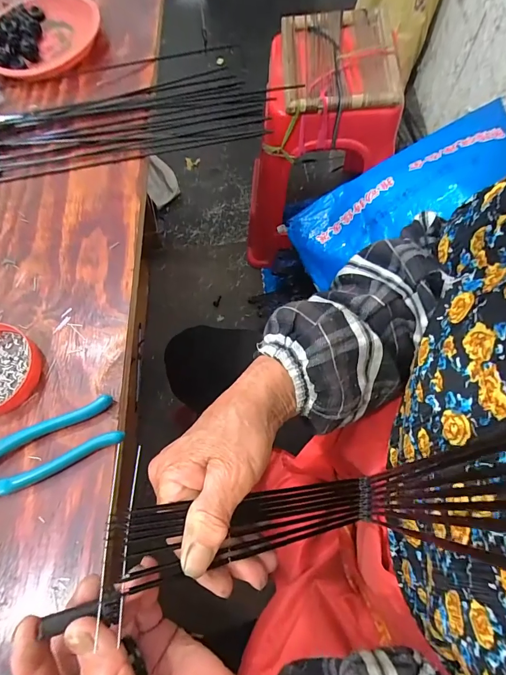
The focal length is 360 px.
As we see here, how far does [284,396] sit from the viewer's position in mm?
257

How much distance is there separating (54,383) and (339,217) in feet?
2.388

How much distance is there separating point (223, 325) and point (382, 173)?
1.992ft

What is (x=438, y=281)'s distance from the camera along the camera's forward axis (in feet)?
0.899

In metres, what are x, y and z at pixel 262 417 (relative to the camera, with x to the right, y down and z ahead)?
(0.006, 0.052, 0.232)

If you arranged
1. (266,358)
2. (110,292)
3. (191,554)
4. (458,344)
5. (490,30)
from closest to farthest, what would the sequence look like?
(191,554) < (458,344) < (266,358) < (110,292) < (490,30)

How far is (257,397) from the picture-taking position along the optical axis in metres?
0.240

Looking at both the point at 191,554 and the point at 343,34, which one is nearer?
the point at 191,554

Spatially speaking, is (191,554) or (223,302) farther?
(223,302)

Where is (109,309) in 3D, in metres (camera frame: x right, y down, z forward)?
(-0.132, -0.025, 0.328)

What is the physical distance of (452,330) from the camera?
224 mm

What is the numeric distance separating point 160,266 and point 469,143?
2.873 feet

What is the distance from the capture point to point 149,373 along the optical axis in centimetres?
114.2

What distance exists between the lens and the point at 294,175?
1.361m

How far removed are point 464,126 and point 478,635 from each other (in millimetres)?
903

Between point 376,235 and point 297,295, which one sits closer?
point 376,235

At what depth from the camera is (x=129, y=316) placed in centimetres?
32.8

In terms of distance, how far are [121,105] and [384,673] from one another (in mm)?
557

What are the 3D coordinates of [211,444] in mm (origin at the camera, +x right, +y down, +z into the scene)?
(-25, 65, 212)

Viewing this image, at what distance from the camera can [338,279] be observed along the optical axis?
1.090ft

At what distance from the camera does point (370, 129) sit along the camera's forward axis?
869 millimetres

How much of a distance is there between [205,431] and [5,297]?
255mm

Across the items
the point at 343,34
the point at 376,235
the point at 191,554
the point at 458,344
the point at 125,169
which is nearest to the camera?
the point at 191,554
